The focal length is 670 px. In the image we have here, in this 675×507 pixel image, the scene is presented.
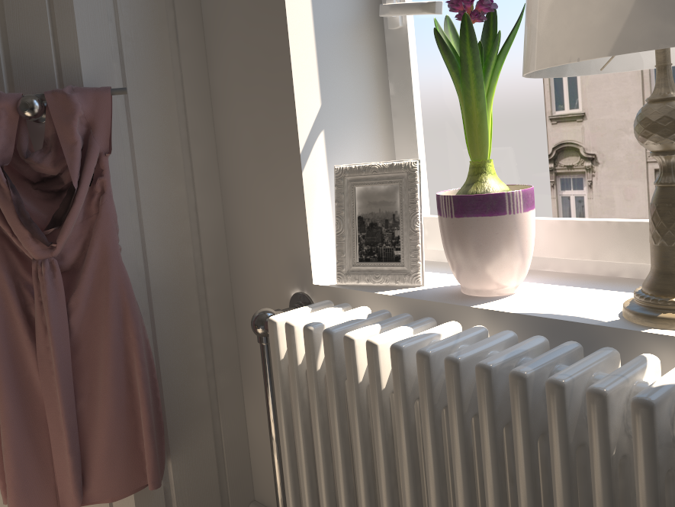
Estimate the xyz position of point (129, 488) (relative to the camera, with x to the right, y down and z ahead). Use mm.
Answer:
(-416, 466, 1376)

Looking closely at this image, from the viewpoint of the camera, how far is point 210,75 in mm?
1448

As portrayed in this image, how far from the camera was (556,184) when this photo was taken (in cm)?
117

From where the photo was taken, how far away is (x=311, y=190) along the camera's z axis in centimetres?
129

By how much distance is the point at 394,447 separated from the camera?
104cm

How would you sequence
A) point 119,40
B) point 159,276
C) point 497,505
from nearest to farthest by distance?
point 497,505 < point 119,40 < point 159,276

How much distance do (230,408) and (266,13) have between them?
86 centimetres

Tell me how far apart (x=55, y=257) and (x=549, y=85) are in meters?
0.96

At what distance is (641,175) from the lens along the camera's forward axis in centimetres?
106

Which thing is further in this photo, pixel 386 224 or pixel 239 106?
pixel 239 106

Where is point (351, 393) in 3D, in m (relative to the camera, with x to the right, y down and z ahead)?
(0.02, 0.21, 1.02)

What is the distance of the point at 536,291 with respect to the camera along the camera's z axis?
1.09m

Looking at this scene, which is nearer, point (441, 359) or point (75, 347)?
point (441, 359)

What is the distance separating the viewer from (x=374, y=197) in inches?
48.9

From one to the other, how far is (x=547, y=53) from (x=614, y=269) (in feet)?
1.58

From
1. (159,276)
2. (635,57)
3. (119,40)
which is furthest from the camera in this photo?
(159,276)

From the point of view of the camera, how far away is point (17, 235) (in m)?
1.24

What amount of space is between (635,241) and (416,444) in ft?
1.55

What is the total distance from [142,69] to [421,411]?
2.90ft

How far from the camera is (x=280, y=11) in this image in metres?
1.24

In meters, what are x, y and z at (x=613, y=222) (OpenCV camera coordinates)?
(0.45, -0.05, 1.10)

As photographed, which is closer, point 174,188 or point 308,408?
point 308,408

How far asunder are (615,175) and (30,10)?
1.11m
